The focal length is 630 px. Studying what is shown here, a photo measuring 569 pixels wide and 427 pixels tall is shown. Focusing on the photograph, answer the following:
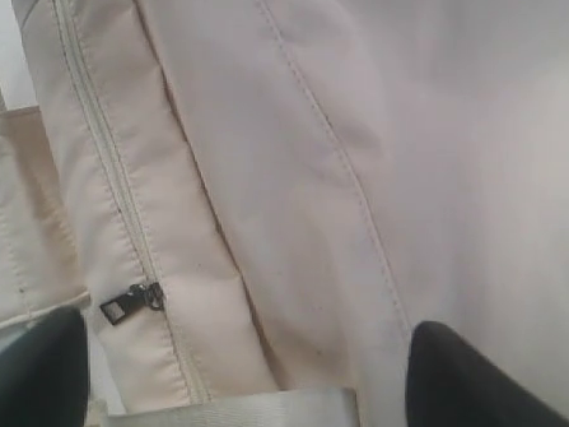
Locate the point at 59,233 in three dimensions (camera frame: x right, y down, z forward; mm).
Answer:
(-118, 11, 324)

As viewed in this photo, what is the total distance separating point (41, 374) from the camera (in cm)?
9.4

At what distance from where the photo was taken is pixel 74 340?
10.7 centimetres

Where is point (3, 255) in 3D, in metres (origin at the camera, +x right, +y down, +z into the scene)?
(-0.148, 0.022, 0.325)

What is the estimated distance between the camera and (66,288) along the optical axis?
319 millimetres

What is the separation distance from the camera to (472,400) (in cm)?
9.5

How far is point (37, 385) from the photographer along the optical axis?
0.303 feet

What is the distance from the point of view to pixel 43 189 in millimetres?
328

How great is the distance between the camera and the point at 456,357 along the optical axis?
104 mm

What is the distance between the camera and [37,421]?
94 mm

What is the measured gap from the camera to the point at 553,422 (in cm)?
8.8

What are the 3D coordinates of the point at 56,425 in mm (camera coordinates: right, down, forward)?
(-37, 34, 102)
